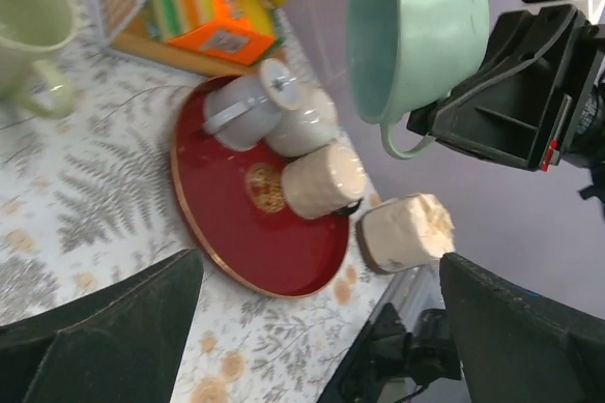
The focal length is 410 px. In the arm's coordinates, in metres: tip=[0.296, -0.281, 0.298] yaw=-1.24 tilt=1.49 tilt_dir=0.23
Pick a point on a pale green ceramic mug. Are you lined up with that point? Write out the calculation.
Pale green ceramic mug: at (418, 13)
Spot straight below the gripper: (43, 359)
Gap right in the picture ≈ 0.008 m
Gap up in the picture ≈ 0.110 m
Picture right, in the arm's axes = (cos(yaw), sin(yaw)) = (cos(-1.24), sin(-1.24)) = (0.325, -0.946)
Picture up, in the arm's axes = (-sin(yaw), cos(yaw)) = (0.946, 0.325)
Move = gap right * picture right + gap up * picture up = 0.008 * (0.325, -0.946) + 0.110 * (0.946, 0.325) = (0.107, 0.028) m
Goal = tip + move = (0.296, -0.281) + (0.107, 0.028) = (0.403, -0.253) m
Distance to move = sqrt(0.107^2 + 0.028^2) = 0.111 m
Lined up (within 0.02 m)? 0.111 >= 0.02, so no
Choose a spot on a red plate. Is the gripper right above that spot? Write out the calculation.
Red plate: at (284, 255)
Spot straight below the gripper: (43, 359)
Gap right in the picture ≈ 0.228 m
Gap up in the picture ≈ 0.166 m
Picture right, in the arm's axes = (cos(yaw), sin(yaw)) = (cos(-1.24), sin(-1.24)) = (0.325, -0.946)
Picture up, in the arm's axes = (-sin(yaw), cos(yaw)) = (0.946, 0.325)
Move = gap right * picture right + gap up * picture up = 0.228 * (0.325, -0.946) + 0.166 * (0.946, 0.325) = (0.231, -0.162) m
Goal = tip + move = (0.296, -0.281) + (0.231, -0.162) = (0.527, -0.443) m
Distance to move = sqrt(0.231^2 + (-0.162)^2) = 0.282 m
Lined up (within 0.02 m)? 0.282 >= 0.02, so no
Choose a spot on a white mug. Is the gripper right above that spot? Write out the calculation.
White mug: at (245, 110)
Spot straight below the gripper: (43, 359)
Gap right in the picture ≈ 0.091 m
Gap up in the picture ≈ 0.277 m
Picture right, in the arm's axes = (cos(yaw), sin(yaw)) = (cos(-1.24), sin(-1.24)) = (0.325, -0.946)
Picture up, in the arm's axes = (-sin(yaw), cos(yaw)) = (0.946, 0.325)
Move = gap right * picture right + gap up * picture up = 0.091 * (0.325, -0.946) + 0.277 * (0.946, 0.325) = (0.292, 0.004) m
Goal = tip + move = (0.296, -0.281) + (0.292, 0.004) = (0.588, -0.277) m
Distance to move = sqrt(0.292^2 + 0.004^2) = 0.292 m
Lined up (within 0.02 m)? 0.292 >= 0.02, so no
